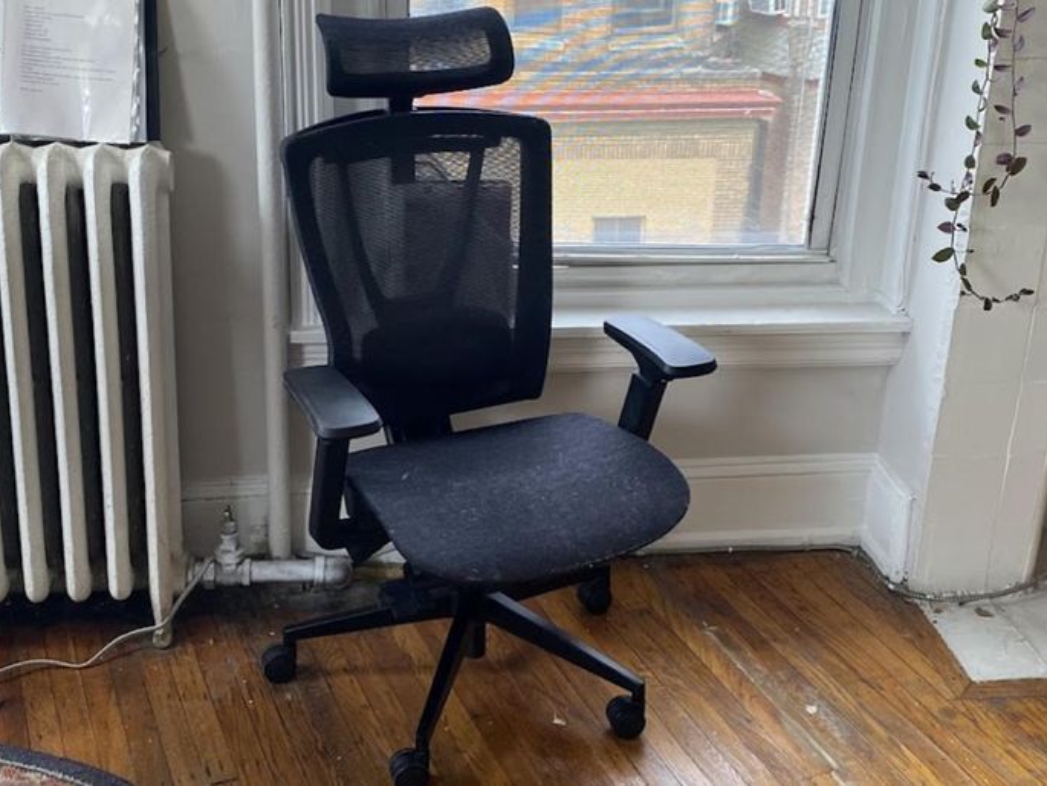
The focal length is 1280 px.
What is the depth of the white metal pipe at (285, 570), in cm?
239.8
